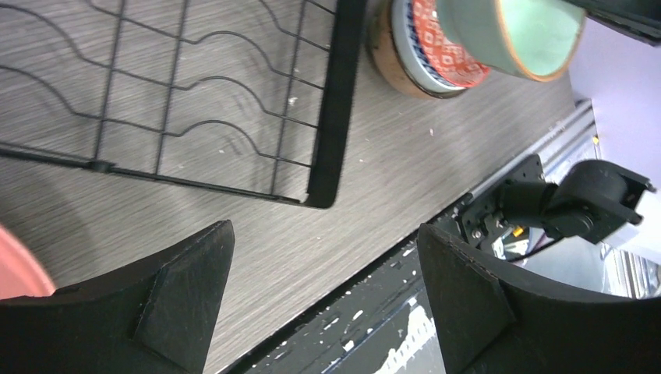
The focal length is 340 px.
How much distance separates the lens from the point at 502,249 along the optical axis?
487 millimetres

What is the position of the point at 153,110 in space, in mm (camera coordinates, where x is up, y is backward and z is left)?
(59, -255, 135)

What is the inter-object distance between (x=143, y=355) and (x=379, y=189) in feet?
1.027

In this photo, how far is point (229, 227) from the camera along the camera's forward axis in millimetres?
147

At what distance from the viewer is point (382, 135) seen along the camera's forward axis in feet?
1.219

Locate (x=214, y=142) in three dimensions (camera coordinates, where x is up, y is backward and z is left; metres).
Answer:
(0.037, -0.279, 0.096)

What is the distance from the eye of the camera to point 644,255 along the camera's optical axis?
0.365 m

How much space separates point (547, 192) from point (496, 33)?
313mm

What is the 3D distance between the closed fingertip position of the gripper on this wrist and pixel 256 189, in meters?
0.165

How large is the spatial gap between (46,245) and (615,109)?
2.641ft

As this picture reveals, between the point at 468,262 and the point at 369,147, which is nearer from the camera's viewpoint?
the point at 468,262

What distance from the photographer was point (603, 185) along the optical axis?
0.358m

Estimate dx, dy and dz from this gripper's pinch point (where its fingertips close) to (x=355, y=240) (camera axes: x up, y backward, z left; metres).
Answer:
(-0.038, -0.209, -0.030)

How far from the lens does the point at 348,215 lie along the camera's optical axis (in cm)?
35.3

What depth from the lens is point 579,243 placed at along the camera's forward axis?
622mm

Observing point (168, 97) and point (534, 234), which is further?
point (534, 234)

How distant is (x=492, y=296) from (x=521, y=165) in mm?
485

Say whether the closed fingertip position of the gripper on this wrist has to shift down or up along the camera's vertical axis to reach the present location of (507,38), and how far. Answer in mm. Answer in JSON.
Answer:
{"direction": "up", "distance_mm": 100}

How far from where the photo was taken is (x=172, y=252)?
0.103m

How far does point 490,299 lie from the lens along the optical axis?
0.082 metres

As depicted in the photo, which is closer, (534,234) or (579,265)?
(534,234)

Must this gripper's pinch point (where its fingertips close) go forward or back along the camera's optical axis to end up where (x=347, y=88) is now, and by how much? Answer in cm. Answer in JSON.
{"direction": "forward", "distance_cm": 12.6}

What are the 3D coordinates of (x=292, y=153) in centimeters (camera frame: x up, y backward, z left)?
(3.2, -31.4, 3.5)

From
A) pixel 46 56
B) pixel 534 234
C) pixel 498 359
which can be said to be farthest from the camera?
pixel 534 234

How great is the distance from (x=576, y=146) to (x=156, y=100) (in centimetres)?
66.7

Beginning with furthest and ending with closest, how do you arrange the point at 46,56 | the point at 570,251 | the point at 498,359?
the point at 570,251 > the point at 46,56 > the point at 498,359

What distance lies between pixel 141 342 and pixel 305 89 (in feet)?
0.883
